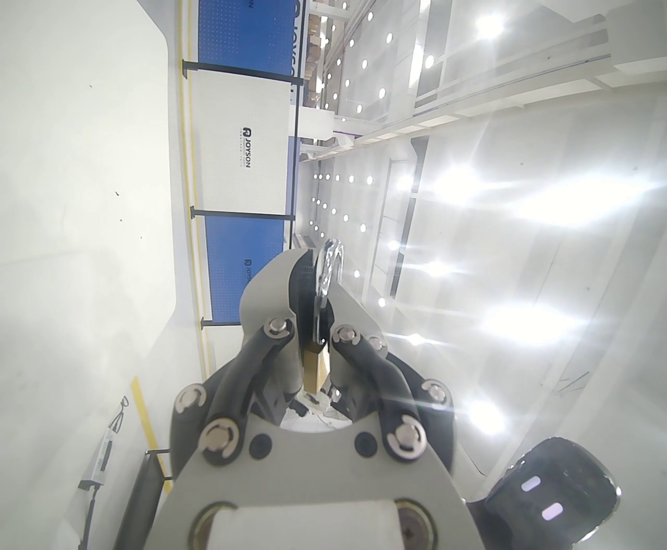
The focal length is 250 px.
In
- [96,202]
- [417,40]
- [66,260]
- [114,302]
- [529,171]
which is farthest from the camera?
[417,40]

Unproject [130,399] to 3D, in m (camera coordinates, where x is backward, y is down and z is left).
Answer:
(-1.569, 0.819, 1.275)

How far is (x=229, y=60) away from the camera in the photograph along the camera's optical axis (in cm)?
233.0

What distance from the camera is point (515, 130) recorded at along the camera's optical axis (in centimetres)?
268.1

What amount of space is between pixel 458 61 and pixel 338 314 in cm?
469.5

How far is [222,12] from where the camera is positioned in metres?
2.149

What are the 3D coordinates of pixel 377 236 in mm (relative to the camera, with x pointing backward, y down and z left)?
(-5515, -861, -1190)

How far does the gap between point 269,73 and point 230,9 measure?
63.8 centimetres

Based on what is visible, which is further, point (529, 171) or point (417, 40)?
point (417, 40)

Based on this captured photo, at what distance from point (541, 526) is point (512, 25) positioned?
4275mm

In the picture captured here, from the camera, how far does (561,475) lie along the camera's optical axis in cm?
40.0

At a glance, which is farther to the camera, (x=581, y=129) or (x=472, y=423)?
(x=472, y=423)

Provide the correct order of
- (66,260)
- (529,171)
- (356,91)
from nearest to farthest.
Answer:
(66,260) < (529,171) < (356,91)

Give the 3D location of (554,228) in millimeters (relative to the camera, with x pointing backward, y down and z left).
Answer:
(-2315, -451, -2257)

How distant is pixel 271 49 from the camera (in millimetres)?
2339

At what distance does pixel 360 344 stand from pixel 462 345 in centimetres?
375.7

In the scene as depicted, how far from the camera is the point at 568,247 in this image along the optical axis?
7.252 ft

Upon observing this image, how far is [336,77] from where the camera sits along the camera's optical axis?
599.0 centimetres

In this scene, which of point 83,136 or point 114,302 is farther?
point 114,302

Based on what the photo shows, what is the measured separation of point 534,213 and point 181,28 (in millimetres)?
3933

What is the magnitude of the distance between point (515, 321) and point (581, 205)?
4.222 feet

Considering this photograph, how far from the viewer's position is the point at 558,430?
7.232 ft

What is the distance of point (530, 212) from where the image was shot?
2.525 metres
